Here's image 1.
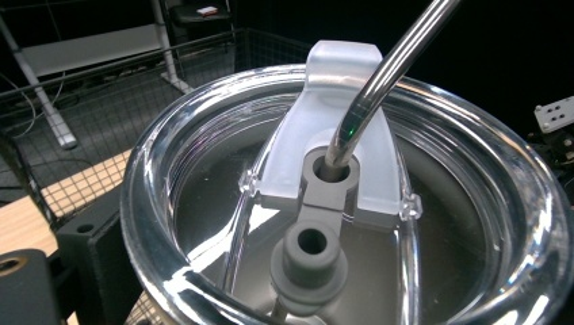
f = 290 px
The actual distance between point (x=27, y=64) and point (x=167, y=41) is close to seventy-four centimetres.
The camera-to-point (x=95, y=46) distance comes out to one hundred seventy centimetres.
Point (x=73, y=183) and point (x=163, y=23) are one hundred seventy-seven centimetres apart.
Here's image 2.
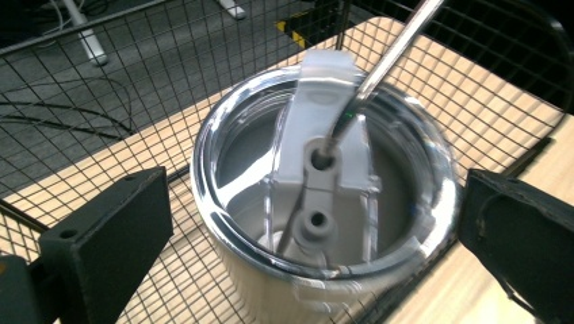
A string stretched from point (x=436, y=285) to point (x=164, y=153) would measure twenty-nine centimetres.
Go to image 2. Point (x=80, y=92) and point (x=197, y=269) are one hundred thirty-four centimetres apart.
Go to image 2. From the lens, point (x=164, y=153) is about thirty-one centimetres away.
